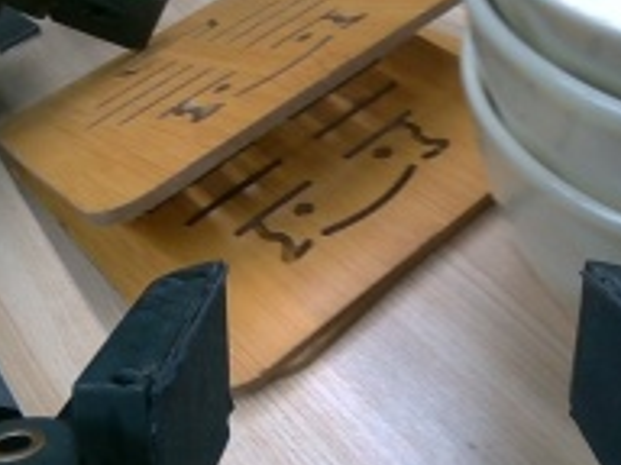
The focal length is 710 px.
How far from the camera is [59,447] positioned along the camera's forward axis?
0.213ft

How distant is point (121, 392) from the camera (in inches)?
2.66

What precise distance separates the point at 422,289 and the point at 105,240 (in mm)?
97

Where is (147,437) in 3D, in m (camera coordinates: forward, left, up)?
(0.068, 0.016, -0.020)

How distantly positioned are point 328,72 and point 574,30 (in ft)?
0.324

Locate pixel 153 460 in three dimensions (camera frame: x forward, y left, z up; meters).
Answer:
(0.069, 0.015, -0.022)

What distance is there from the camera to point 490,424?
0.157 m

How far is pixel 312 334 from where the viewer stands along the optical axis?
176 millimetres

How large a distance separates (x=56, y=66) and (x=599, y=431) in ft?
0.917

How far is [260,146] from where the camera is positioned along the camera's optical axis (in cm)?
22.7

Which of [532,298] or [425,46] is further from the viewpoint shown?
[425,46]

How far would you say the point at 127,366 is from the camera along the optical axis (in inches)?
2.82

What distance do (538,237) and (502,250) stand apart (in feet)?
0.182

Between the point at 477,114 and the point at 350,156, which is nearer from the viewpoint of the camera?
the point at 477,114

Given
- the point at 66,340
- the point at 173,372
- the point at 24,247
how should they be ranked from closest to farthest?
the point at 173,372 → the point at 66,340 → the point at 24,247

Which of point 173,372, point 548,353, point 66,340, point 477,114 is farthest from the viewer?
point 66,340

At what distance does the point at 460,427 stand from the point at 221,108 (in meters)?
0.104

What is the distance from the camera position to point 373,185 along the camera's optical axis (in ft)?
0.674

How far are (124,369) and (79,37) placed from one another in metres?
0.280

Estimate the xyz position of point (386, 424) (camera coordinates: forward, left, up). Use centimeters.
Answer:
(16.3, -1.8, -4.5)

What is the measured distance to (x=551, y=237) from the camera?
13.0 centimetres

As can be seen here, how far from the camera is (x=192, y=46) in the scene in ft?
0.857

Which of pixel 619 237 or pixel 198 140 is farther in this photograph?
pixel 198 140
